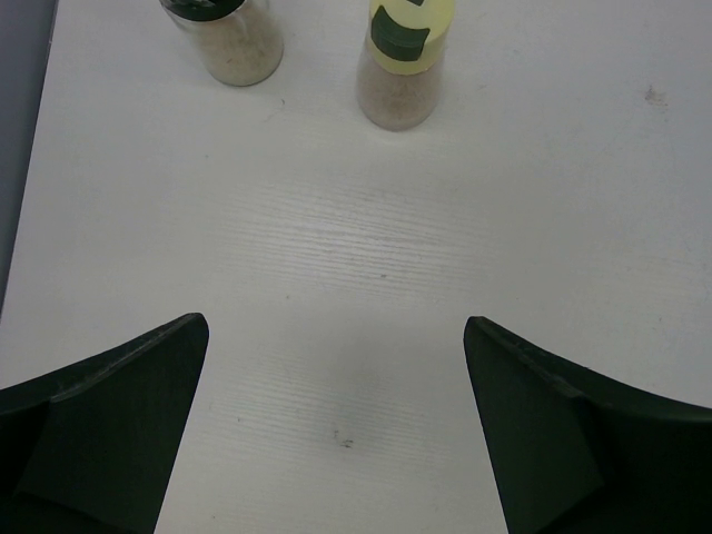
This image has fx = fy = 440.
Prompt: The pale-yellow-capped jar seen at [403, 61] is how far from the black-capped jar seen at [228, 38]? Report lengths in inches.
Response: 5

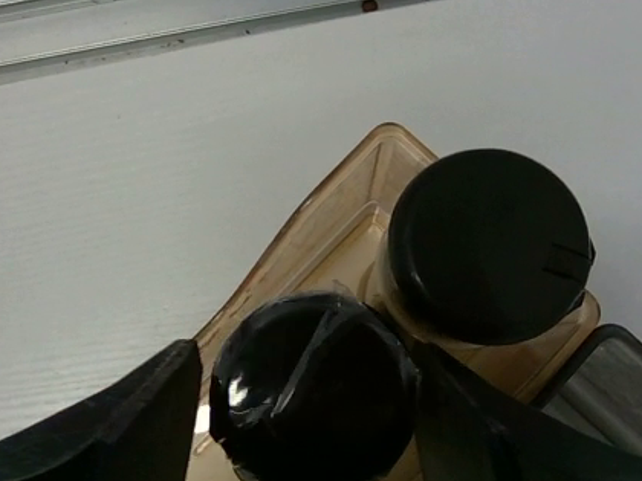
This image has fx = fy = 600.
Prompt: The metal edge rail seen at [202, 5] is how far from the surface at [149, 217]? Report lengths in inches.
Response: 4

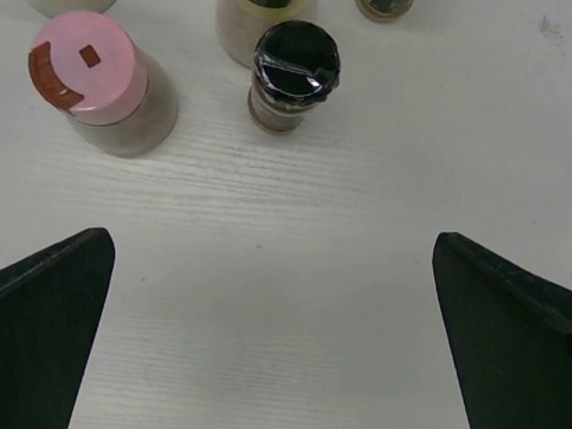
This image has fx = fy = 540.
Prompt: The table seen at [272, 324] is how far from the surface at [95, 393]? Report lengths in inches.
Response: 5

